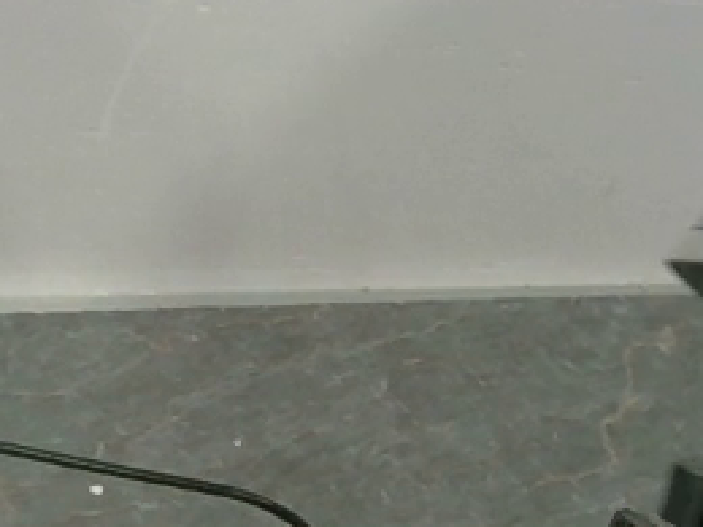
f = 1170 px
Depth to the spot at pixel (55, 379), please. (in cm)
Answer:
68.6 centimetres
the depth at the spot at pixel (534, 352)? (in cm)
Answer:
86.9 centimetres
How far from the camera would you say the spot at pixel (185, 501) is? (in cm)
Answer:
64.2 centimetres
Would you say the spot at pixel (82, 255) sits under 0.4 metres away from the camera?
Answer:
no
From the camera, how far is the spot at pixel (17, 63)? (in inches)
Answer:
25.9 inches
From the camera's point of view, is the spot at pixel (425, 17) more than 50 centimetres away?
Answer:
yes
